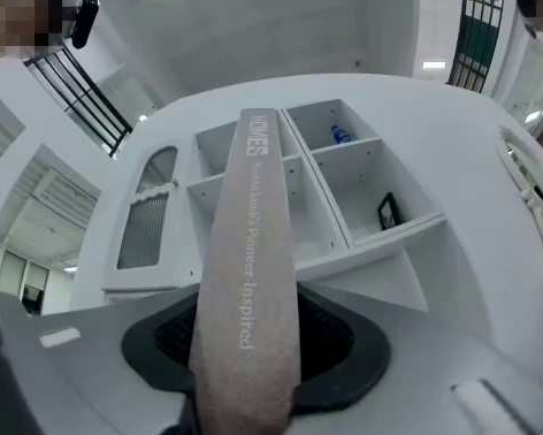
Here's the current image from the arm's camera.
### If I'm looking through this camera, how far away is point (168, 108), in m?
1.82

### Quick one: depth of point (262, 32), in m?
2.52

### Where along the depth axis is point (221, 151), counting from the camera, in m?
0.77

### i need the depth for point (211, 60)
(in m)
2.81

### how far is it point (211, 60) to point (168, 108)
(in m)
2.28

### How much depth separates point (400, 154) from point (139, 136), in m?
1.16

### How far is point (262, 32) located from point (147, 269), in m?
4.62

